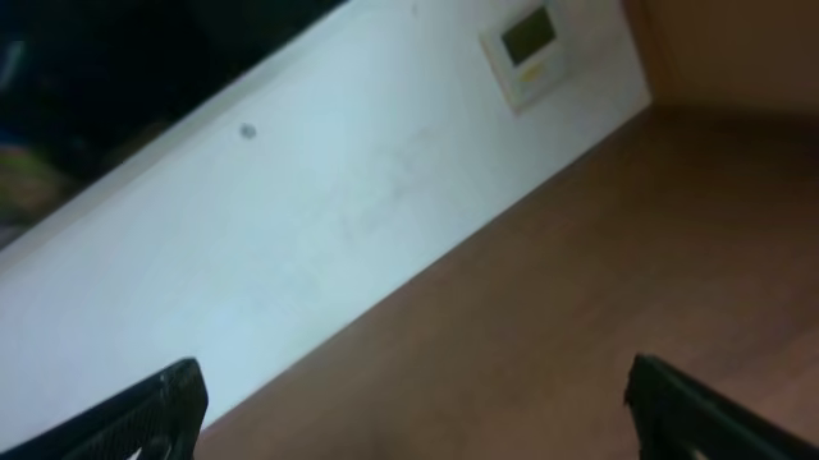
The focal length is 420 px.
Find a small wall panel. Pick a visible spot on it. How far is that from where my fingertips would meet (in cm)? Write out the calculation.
Where the fingertips would meet: at (404, 380), depth ≈ 9.5 cm
Small wall panel: at (527, 47), depth ≈ 60.4 cm
Ahead = object depth - fingertip depth = 60.4 - 9.5 = 50.9 cm
Right of the fingertips ≈ 17.9 cm
Down from the fingertips ≈ -29.9 cm
Distance = √(ahead² + right² + down²) = √(50.9² + 17.9² + (-29.9)²) = 61.7 cm
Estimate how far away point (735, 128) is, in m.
0.54
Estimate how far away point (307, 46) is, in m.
0.53
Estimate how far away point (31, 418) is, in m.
0.60
